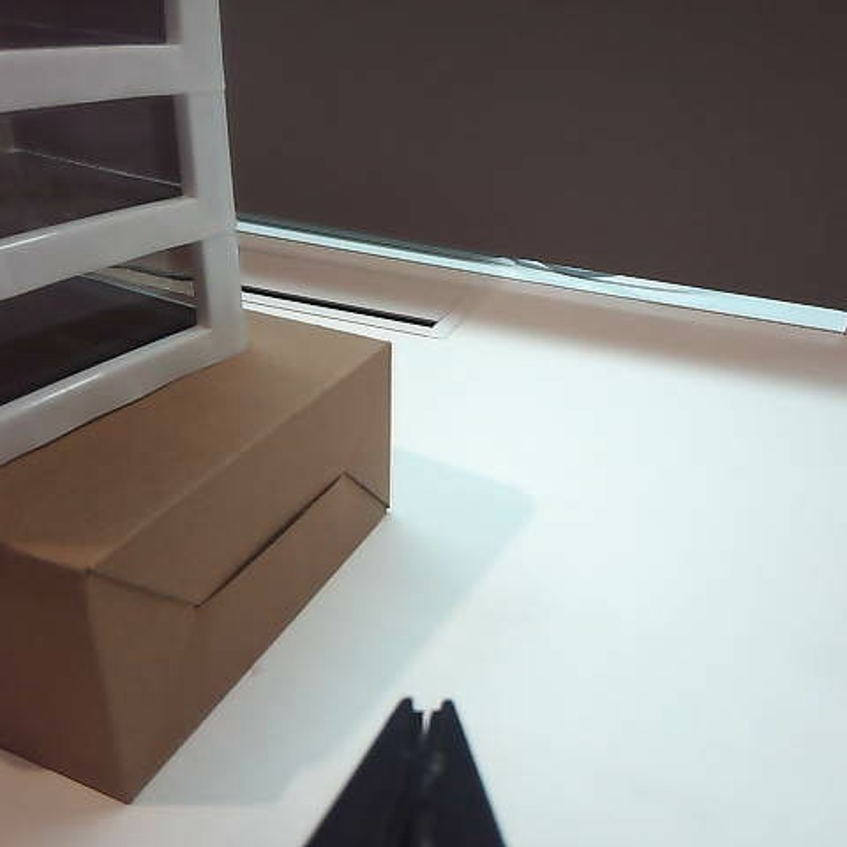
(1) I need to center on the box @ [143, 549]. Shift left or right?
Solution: left
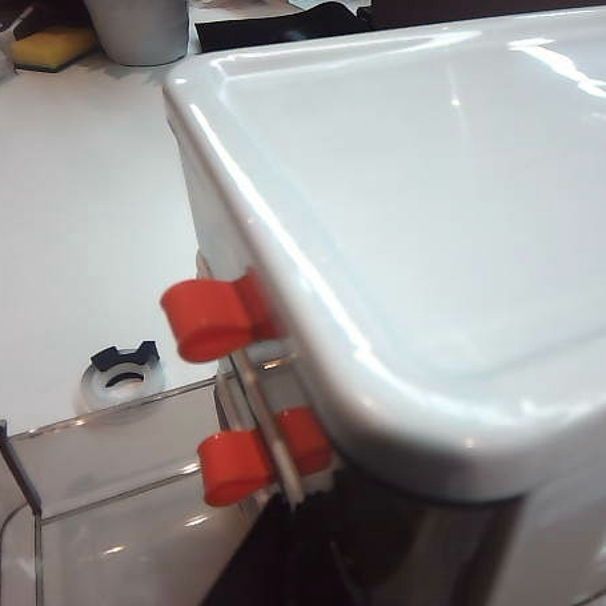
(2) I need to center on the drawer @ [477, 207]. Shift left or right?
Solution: right
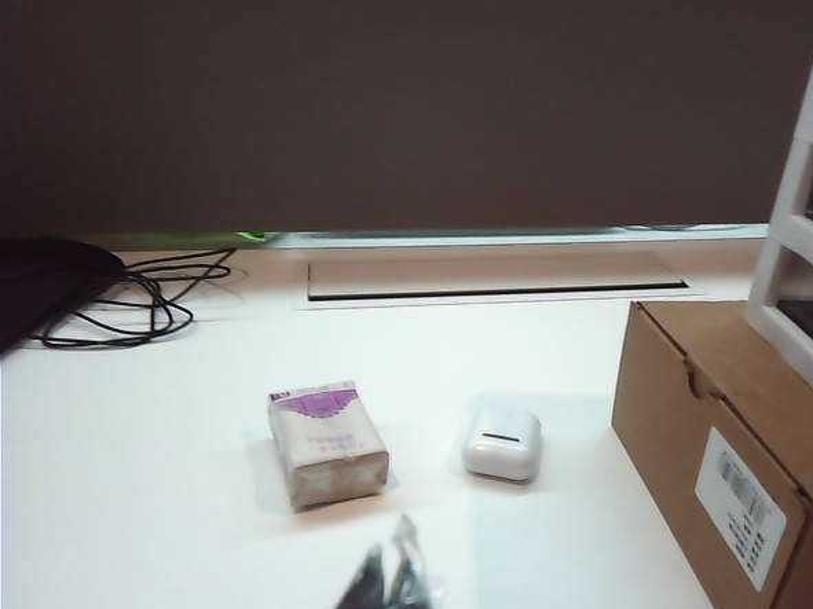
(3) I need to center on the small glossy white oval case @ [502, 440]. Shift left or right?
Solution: right
